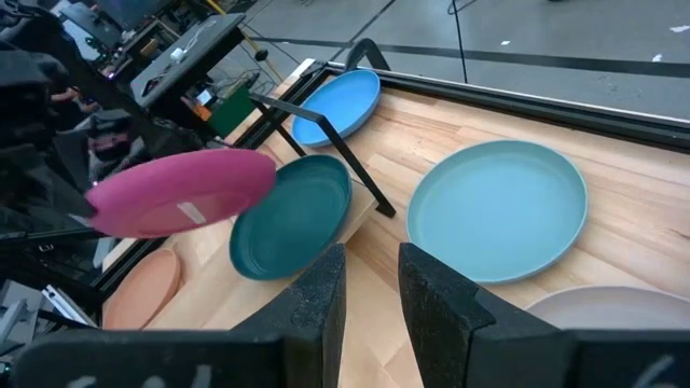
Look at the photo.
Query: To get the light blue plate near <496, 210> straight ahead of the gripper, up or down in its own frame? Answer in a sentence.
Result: You'd move down.
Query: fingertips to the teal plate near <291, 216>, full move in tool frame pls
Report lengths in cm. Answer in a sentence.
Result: Move 8.4 cm left, 14.6 cm down and 35.9 cm forward.
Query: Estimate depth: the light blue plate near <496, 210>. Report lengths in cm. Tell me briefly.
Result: Depth: 39.3 cm.
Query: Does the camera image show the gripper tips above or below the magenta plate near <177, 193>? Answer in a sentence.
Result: In the camera image, the gripper tips are below the magenta plate near <177, 193>.
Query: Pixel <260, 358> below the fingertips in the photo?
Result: Yes.
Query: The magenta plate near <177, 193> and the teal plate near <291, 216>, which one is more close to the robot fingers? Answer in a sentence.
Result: The magenta plate sits closer.
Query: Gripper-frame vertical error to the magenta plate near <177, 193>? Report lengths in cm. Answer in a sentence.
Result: The gripper should go 4.8 cm down.
